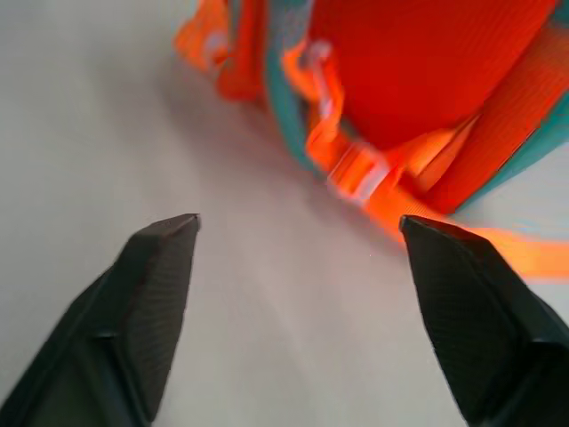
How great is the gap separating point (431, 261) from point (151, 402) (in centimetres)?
6.9

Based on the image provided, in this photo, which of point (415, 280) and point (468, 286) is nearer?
point (468, 286)

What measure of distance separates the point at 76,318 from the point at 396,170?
156 mm

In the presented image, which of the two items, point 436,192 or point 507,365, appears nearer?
point 507,365

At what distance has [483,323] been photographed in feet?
0.210

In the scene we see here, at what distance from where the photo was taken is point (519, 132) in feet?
0.473

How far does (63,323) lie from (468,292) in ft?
0.243

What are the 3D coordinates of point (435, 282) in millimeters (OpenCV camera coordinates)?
(37, 16, 83)

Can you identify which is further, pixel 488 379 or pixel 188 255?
pixel 188 255

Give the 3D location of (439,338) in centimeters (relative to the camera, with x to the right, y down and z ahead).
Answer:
(3.6, 2.9, 7.9)

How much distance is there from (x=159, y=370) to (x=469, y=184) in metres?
0.165

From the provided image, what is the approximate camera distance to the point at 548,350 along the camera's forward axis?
0.055 meters

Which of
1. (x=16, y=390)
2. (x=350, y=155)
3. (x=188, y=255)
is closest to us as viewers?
(x=16, y=390)

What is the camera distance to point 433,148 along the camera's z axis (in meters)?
0.174

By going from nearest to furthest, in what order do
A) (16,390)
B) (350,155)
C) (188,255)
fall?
1. (16,390)
2. (188,255)
3. (350,155)

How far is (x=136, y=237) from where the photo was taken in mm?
74

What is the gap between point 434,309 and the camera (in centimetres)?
8.3

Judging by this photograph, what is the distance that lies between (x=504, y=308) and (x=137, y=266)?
6.6 centimetres

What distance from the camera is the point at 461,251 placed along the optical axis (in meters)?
0.072

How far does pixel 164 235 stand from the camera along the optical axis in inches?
2.95

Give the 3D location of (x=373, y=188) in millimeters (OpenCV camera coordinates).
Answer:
(47, -13, 177)

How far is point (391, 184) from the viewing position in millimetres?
179
